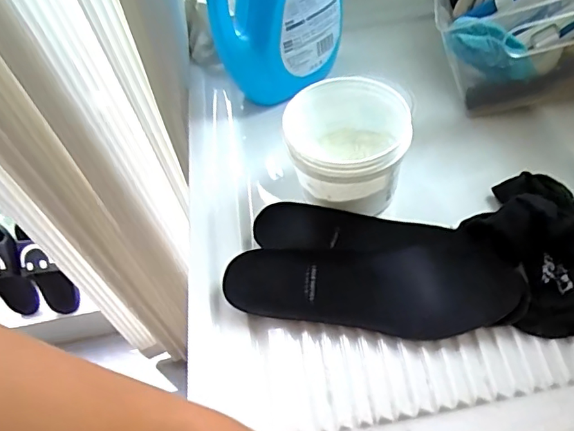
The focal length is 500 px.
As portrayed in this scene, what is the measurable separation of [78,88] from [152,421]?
59.4 cm

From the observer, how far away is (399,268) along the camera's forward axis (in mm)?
454

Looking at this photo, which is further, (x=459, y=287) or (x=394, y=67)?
(x=394, y=67)

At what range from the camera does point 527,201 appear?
441mm

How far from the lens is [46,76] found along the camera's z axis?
706 mm

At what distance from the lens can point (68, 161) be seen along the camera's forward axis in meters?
0.810

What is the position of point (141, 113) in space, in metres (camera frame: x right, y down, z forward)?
(-0.212, -0.149, 0.776)

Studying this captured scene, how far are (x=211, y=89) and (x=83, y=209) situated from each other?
315 mm

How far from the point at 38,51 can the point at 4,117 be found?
4.77 inches

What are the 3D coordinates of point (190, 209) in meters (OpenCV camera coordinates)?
(-0.154, -0.008, 0.844)

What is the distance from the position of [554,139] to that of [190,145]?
19.08 inches

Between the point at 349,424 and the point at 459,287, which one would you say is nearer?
the point at 349,424

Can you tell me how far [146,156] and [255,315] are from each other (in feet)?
1.525

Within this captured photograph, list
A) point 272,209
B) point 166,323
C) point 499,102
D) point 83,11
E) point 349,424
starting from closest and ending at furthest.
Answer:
point 349,424, point 272,209, point 499,102, point 83,11, point 166,323

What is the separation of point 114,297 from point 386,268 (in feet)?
2.439

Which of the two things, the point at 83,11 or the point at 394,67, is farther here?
the point at 394,67

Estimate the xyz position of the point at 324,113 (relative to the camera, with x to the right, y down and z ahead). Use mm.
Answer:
(42, -109, 545)

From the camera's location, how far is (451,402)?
15.85 inches

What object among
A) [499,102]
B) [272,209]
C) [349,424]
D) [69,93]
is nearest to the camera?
[349,424]

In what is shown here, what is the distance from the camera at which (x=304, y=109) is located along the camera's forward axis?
1.766 ft

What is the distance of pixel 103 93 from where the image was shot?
2.523ft

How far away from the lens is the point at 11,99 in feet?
2.376

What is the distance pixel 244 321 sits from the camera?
0.466 metres
